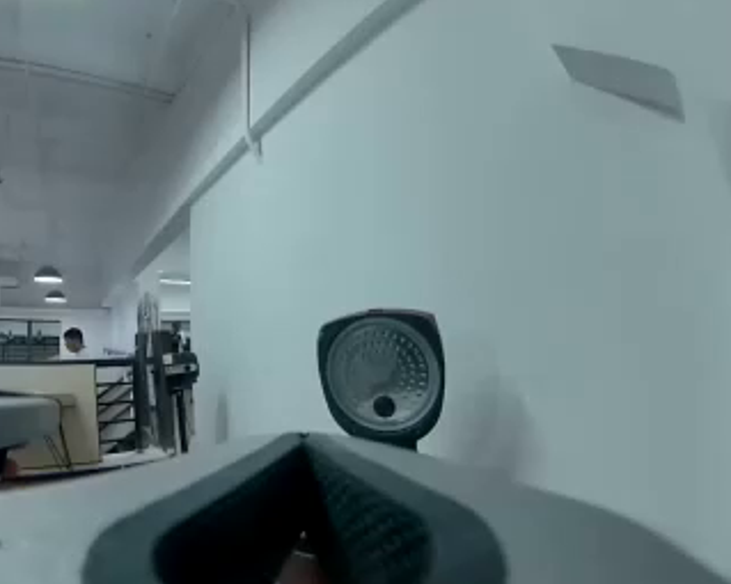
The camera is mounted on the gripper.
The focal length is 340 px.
the spot at [587, 385] distance from lens: 0.61 m
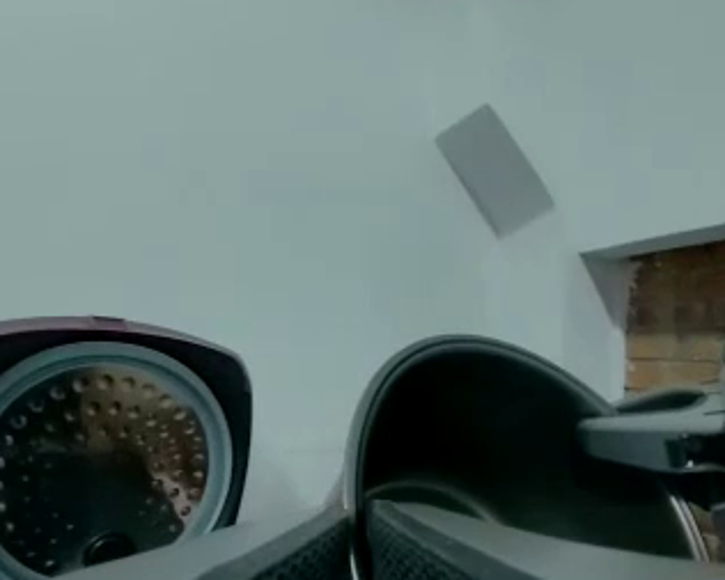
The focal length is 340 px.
the spot at [542, 163] distance from lens: 0.57 m
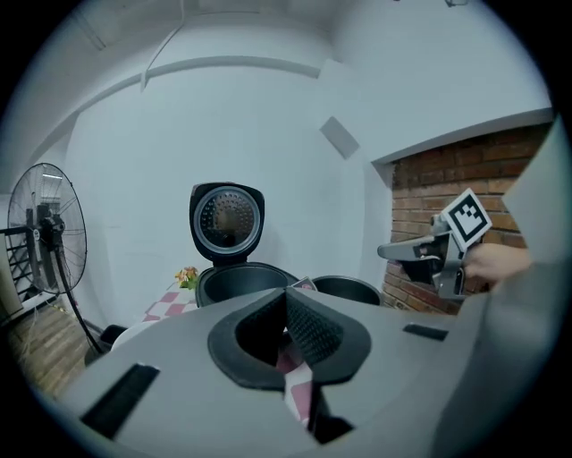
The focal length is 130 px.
the spot at [364, 165] distance from lens: 0.60 m
